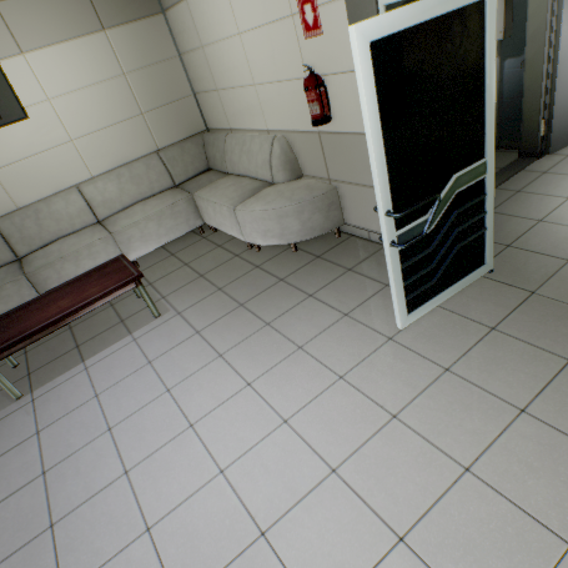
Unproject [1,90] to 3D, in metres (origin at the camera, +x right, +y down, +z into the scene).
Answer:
(-1.53, -1.04, 2.28)

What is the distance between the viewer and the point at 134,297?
477 cm

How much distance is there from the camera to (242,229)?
15.3 ft

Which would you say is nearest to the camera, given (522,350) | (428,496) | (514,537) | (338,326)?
(514,537)

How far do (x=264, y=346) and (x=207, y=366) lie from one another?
496 mm

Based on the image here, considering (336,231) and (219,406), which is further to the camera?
(336,231)

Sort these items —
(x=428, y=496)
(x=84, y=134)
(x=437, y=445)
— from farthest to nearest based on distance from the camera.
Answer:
(x=84, y=134) > (x=437, y=445) > (x=428, y=496)

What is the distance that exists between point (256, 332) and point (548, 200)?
3158 mm

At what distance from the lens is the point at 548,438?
6.61 feet

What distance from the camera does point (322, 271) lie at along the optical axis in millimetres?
4042

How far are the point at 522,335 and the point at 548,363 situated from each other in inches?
11.2

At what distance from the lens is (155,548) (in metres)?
2.14

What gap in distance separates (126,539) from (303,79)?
3.74 m

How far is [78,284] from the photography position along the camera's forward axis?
419cm

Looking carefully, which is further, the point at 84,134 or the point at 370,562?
the point at 84,134

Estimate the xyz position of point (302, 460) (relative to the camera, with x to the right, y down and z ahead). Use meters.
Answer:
(0.12, 1.06, 2.33)

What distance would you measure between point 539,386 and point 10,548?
334 centimetres

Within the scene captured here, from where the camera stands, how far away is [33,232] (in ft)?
17.1

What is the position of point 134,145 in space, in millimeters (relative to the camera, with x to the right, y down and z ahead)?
(-2098, -1929, 5800)

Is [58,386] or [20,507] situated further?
[58,386]

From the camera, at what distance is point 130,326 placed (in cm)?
424

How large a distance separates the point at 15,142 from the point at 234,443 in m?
4.74

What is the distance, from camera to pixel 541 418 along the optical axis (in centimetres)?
211
